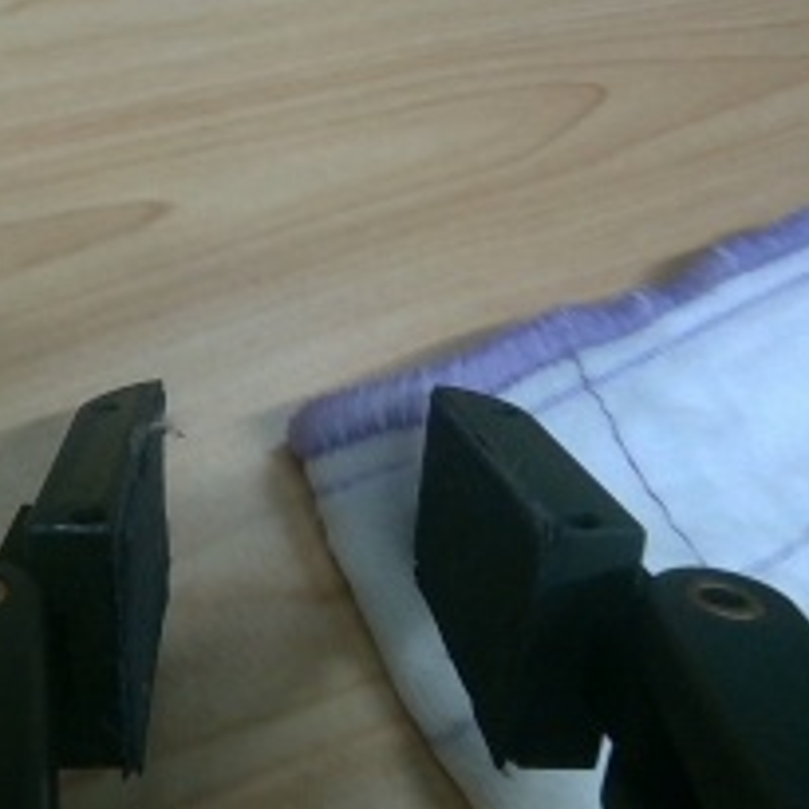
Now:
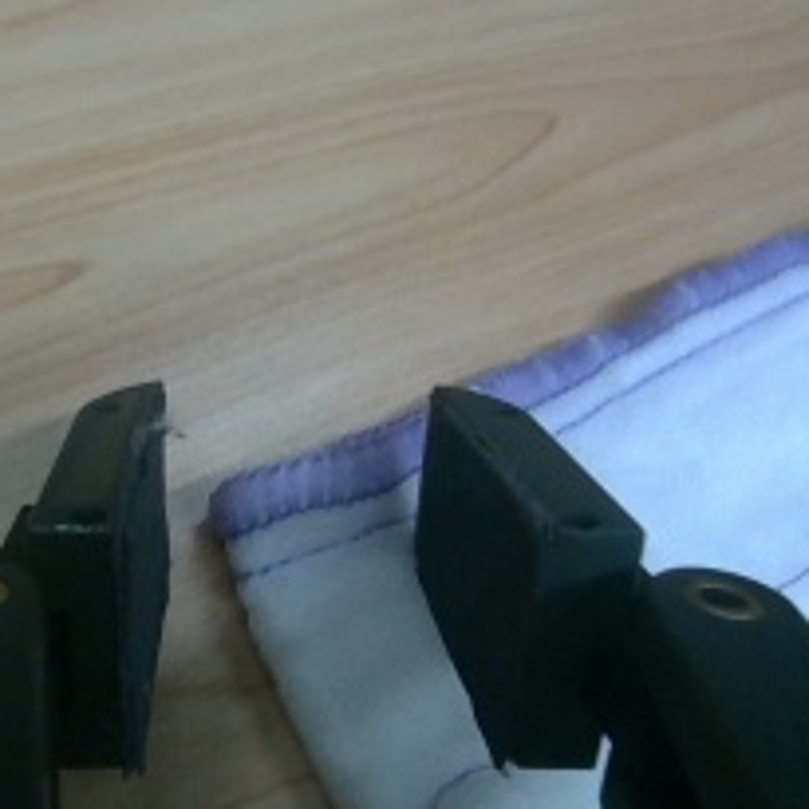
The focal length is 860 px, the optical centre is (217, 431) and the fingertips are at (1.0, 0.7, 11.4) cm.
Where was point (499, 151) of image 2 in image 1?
[552, 119]
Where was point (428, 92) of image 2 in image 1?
[485, 60]
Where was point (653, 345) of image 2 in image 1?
[695, 303]
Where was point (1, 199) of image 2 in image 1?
[89, 140]
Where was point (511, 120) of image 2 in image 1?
[563, 90]
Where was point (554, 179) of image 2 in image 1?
[604, 147]
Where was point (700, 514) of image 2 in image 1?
[744, 456]
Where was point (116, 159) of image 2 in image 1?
[194, 108]
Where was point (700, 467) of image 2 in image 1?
[742, 414]
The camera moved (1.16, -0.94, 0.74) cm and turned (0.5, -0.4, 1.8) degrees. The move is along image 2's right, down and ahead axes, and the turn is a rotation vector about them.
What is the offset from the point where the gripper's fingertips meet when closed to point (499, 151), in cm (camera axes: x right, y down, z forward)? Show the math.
Same point in image 1: (552, 119)
Lens distortion: small
Without the rotation = (552, 119) rotated by (-0.5, 0.4, -1.8) degrees = (548, 116)
Shift in x = 548 - 499 = 49 px
Pixels from centre = 548 - 217 = 331 px
Depth = (focal length * move right - pixels from centre * move ahead) / shift = (860 * 1.16 - 331 * 0.74) / 49 = (997.6 - 244.94) / 49 = 752.66 / 49 = 15.4 cm
Right of the camera = (x - centre x) * depth / focal length = (499 - 217) * 15.4 / 860 = 5.0 cm
Down from the camera = (y - centre y) * depth / focal length = (151 - 431) * 15.4 / 860 = -5.0 cm
From the fingertips = (right, down, depth) - fingertips = (5.0, -5.0, 15.4) - (1.0, 0.7, 11.4) = (4.0, -5.7, 4.0) cm
Would closing now pinch that exact spot? no
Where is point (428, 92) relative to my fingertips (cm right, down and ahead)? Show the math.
Same point in image 1: (485, 60)
Lens distortion: small
Without the rotation = (485, 60) rotated by (-0.5, 0.4, -1.8) degrees = (479, 60)
Shift in x = 479 - 428 = 51 px
Pixels from centre = 479 - 217 = 262 px
Depth = (focal length * move right - pixels from centre * move ahead) / shift = (860 * 1.16 - 262 * 0.74) / 51 = (997.6 - 193.88) / 51 = 803.72 / 51 = 15.8 cm
Right of the camera = (x - centre x) * depth / focal length = (428 - 217) * 15.8 / 860 = 3.9 cm
Down from the camera = (y - centre y) * depth / focal length = (92 - 431) * 15.8 / 860 = -6.2 cm
From the fingertips = (right, down, depth) - fingertips = (3.9, -6.2, 15.8) - (1.0, 0.7, 11.4) = (2.9, -6.9, 4.4) cm
Would closing now pinch that exact spot? no
